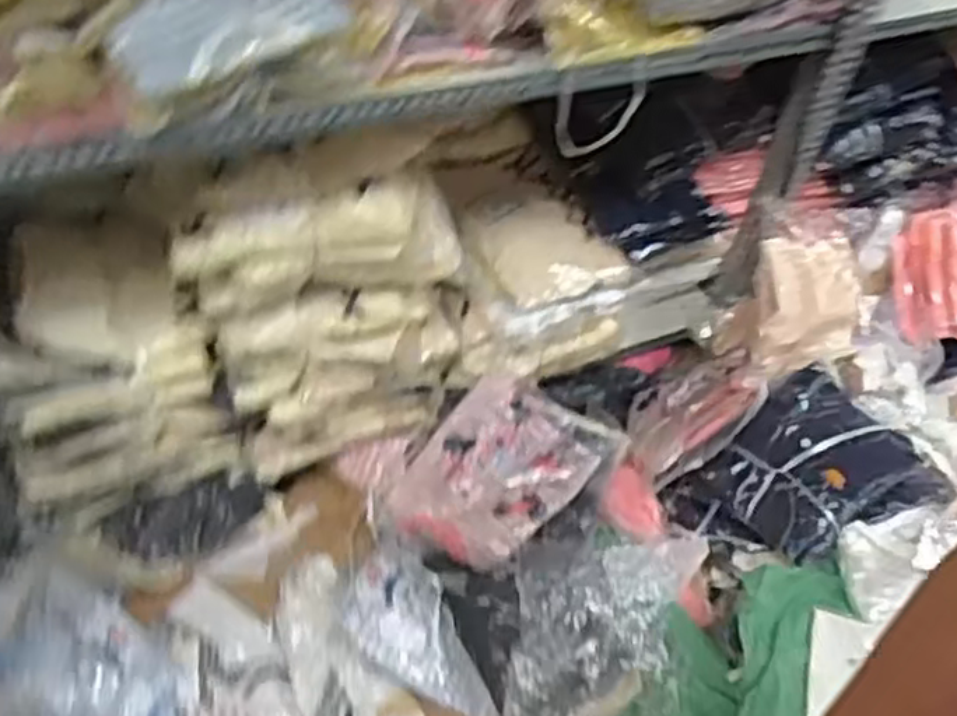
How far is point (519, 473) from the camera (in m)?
1.454
